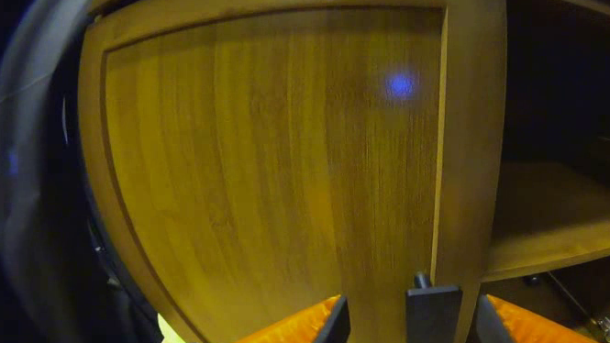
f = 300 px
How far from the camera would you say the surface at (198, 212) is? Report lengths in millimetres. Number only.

177

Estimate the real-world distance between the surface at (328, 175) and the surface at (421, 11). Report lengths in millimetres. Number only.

105

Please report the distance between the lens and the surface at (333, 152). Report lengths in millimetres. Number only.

148

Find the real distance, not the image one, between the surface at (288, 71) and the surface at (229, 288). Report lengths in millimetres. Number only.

167

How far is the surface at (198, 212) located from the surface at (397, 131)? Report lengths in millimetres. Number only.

131

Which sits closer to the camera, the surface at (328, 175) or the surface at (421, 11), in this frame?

surface at (421, 11)

